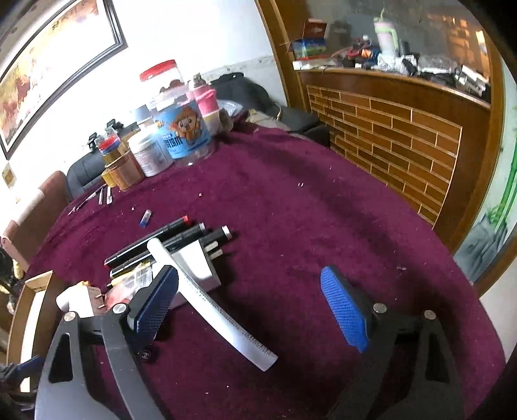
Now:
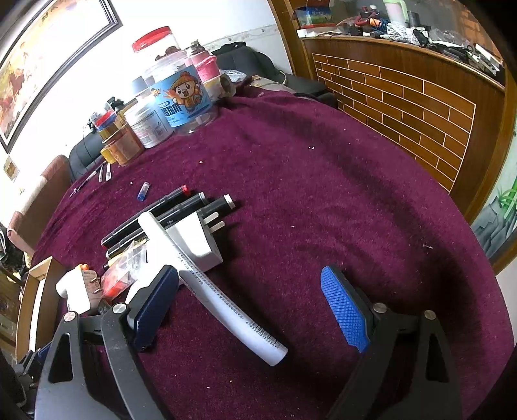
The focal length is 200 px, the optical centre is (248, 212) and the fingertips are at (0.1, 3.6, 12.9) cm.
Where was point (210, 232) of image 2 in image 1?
[210, 259]
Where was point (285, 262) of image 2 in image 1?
[275, 285]
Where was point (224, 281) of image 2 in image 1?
[222, 300]
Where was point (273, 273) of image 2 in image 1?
[265, 293]
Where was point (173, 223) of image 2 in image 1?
[176, 250]
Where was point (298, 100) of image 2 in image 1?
[290, 138]
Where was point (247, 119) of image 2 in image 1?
[243, 156]
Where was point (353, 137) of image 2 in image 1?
[338, 176]
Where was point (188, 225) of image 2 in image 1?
[190, 251]
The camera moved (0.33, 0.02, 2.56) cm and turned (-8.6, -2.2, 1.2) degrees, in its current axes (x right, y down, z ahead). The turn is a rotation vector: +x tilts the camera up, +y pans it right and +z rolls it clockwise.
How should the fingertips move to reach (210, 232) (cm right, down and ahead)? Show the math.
In image 1: (210, 259)
Lens distortion: small
Corrected for the turn = (210, 259) rotated by (8.6, 2.2, -1.2) degrees = (219, 229)
Disparity in x = 219 − 210 = 9 px, too small to triangulate
Estimated depth ≈ 16.4 cm
Right of the camera = (x − centre x) × depth / focal length = (210 − 248) × 16.4 / 200 = -3.1 cm
Down from the camera = (y − centre y) × depth / focal length = (232 − 212) × 16.4 / 200 = 1.6 cm
From the fingertips = (right, down, depth) − fingertips = (-3.1, 1.6, 16.4) − (0.1, 3.6, 12.9) = (-3.2, -2.0, 3.5) cm
Between the fingers? no
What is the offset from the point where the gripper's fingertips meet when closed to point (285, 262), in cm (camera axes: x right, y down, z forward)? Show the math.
In image 1: (275, 285)
Lens distortion: too large to triangulate
Estimated depth ≈ 13.9 cm
Right of the camera ≈ 2.7 cm
Down from the camera ≈ 3.6 cm
From the fingertips = (right, down, depth) − fingertips = (2.7, 3.6, 13.9) − (0.1, 3.6, 12.9) = (2.6, 0.0, 1.0) cm
Between the fingers? maybe
